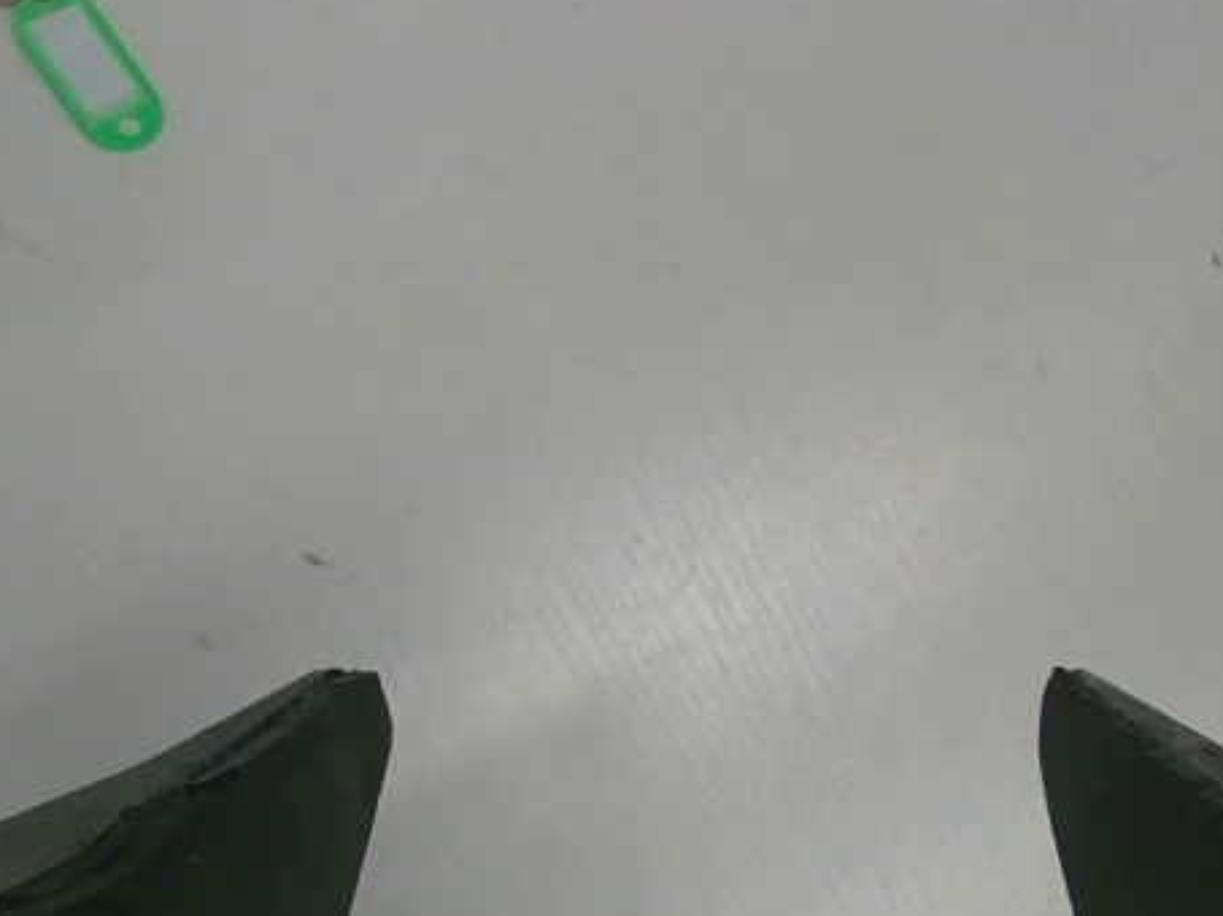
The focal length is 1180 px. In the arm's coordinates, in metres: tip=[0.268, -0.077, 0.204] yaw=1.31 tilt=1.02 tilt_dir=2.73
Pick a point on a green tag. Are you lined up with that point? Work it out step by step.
Green tag: at (68, 41)
Going straight down, the gripper lands at: (561, 701)
Offset right in the picture ≈ -0.139 m
Offset up in the picture ≈ 0.178 m
Picture right, in the arm's axes = (cos(yaw), sin(yaw)) = (cos(1.31), sin(1.31)) = (0.258, 0.966)
Picture up, in the arm's axes = (-sin(yaw), cos(yaw)) = (-0.966, 0.258)
Move = offset right × picture right + offset up × picture up = -0.139 × (0.258, 0.966) + 0.178 × (-0.966, 0.258) = (-0.208, -0.088) m
Target = tip + move = (0.268, -0.077) + (-0.208, -0.088) = (0.060, -0.165) m
Distance to move = √((-0.208)² + (-0.088)²) = 0.226 m
Lined up (within 0.02 m)? 0.226 ≥ 0.02, so no
